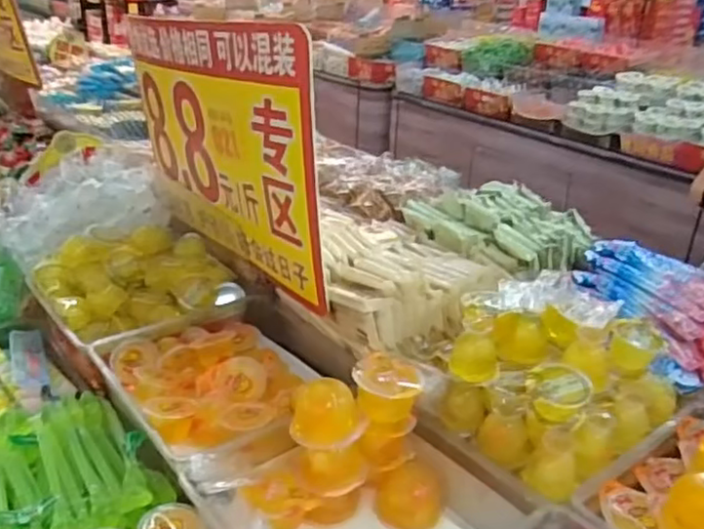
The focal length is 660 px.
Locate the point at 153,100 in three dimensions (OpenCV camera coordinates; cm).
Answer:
(-36.0, -29.8, 119.2)

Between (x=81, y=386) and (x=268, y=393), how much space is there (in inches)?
12.99

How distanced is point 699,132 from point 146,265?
7.540 ft

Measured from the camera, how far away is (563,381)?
0.743 m

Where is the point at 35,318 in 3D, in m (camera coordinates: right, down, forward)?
(-0.568, 0.097, 1.179)

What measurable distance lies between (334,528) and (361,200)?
0.667 m

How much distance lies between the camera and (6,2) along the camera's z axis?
1.738 metres

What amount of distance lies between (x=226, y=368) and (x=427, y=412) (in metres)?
0.277

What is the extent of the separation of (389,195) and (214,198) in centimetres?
34.9

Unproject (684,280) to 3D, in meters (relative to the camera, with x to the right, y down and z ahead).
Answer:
(0.500, 0.024, 0.990)

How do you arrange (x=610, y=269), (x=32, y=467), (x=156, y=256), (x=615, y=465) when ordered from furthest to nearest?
(x=156, y=256) → (x=610, y=269) → (x=32, y=467) → (x=615, y=465)

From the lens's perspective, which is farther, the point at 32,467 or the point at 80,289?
the point at 80,289

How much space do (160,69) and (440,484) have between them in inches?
30.74

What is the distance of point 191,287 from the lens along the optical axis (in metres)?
1.101

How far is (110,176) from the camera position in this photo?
1.343 m

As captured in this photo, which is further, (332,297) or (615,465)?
(332,297)

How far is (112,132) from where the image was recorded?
1.776 m

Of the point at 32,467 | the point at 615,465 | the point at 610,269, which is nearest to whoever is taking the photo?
the point at 615,465

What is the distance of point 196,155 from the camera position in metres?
1.094

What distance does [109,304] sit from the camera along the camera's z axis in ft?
3.576

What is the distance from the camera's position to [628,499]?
74.4 centimetres

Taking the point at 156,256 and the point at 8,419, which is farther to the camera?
the point at 156,256

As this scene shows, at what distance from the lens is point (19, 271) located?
1226 millimetres
